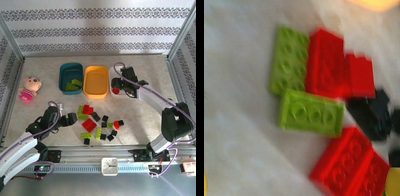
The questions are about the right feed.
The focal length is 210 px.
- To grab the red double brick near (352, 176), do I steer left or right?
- Right
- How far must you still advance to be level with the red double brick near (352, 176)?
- Approximately 0.070 metres
